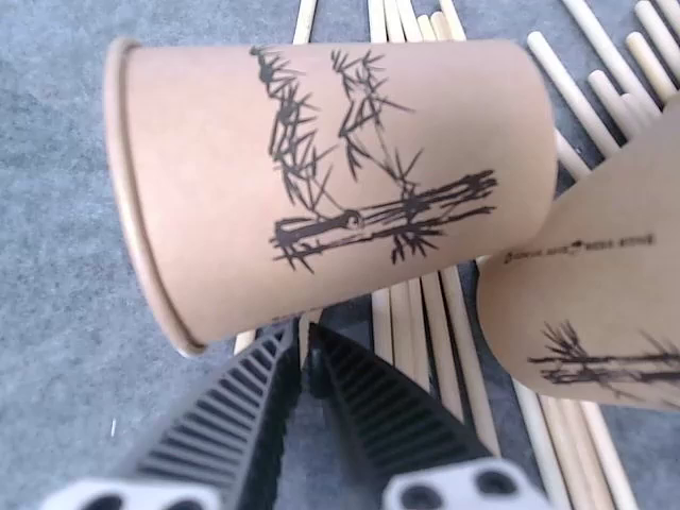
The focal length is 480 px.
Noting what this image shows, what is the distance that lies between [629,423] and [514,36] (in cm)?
14.3

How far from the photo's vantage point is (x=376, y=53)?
8.5 centimetres

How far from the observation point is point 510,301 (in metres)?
0.12

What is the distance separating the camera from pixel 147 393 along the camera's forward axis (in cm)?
14.4

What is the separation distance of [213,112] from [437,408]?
0.07 meters

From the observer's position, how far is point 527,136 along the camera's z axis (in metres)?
0.09

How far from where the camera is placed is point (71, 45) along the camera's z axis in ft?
0.56

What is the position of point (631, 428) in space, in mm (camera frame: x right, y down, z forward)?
(92, 54, 150)

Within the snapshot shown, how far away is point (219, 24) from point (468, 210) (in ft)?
0.45

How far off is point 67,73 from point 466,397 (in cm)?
17.4

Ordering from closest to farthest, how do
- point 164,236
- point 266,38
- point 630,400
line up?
point 164,236 < point 630,400 < point 266,38

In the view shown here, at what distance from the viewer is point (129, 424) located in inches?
5.58

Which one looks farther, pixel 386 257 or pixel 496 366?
pixel 496 366

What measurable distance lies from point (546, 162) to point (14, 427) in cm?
15.7

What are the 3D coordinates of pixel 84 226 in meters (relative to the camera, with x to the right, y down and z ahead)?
(-0.082, -0.009, 0.156)

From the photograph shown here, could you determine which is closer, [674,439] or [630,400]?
[630,400]

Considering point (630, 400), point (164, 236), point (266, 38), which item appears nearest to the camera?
point (164, 236)

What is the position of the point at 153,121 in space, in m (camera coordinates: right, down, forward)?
(-0.028, -0.020, 0.073)

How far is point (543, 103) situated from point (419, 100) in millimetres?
25

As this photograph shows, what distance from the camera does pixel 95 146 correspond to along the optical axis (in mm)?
163

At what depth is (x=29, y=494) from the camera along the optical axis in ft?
0.44

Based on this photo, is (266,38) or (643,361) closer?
(643,361)

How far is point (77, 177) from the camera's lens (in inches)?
6.28
